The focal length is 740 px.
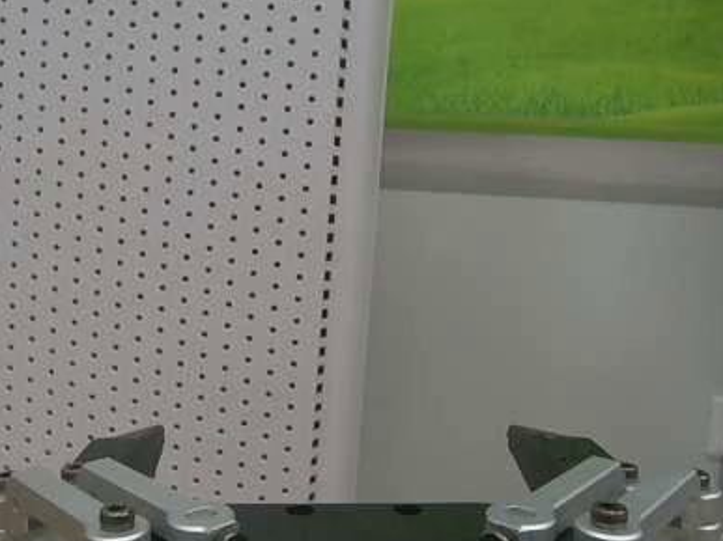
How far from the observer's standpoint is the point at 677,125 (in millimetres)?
1010

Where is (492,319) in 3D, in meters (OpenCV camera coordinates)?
(0.180, 0.069, 1.045)

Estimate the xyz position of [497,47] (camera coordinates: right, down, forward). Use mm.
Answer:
(183, -303, 1017)

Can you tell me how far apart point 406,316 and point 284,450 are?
523 mm

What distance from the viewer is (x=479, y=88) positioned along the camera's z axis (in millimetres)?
1022

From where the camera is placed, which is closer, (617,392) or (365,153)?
(365,153)

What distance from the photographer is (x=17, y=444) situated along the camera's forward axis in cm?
55.6

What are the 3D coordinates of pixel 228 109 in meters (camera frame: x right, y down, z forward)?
(-0.098, -0.118, 0.533)

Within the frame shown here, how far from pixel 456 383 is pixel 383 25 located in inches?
24.47

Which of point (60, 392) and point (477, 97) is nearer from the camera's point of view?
point (60, 392)

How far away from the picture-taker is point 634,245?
3.362 ft

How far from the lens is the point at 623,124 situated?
1014mm

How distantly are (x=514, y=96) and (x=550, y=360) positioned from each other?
1.207 ft

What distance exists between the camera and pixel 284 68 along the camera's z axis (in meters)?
0.530

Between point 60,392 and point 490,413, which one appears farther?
point 490,413

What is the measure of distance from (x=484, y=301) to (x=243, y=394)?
563 mm

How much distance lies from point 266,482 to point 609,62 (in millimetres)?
751

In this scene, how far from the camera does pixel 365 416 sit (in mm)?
1067

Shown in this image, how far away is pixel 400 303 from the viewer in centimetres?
105.2

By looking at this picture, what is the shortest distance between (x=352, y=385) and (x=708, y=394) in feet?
2.209

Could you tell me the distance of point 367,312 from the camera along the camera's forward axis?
57.0 centimetres
